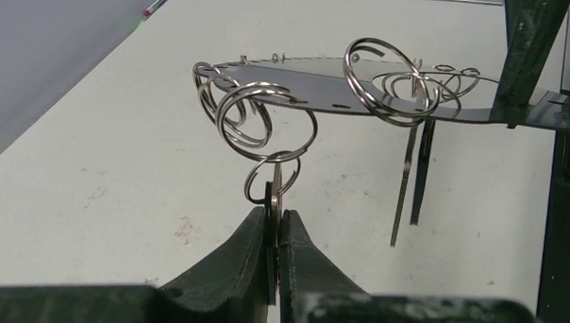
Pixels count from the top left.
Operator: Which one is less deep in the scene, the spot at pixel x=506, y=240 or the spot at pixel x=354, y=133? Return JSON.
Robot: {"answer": "spot at pixel x=506, y=240"}
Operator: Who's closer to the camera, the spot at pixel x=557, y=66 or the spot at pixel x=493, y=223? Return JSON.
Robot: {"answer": "spot at pixel x=493, y=223"}
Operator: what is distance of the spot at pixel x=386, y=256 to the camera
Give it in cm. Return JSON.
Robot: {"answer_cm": 39.7}
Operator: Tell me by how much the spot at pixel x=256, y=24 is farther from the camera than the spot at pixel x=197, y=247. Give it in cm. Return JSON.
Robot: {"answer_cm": 27.8}
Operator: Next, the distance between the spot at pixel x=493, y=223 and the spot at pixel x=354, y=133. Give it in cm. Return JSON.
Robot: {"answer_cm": 19.0}
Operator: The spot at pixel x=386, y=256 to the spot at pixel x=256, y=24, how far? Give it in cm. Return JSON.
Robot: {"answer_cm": 48.7}
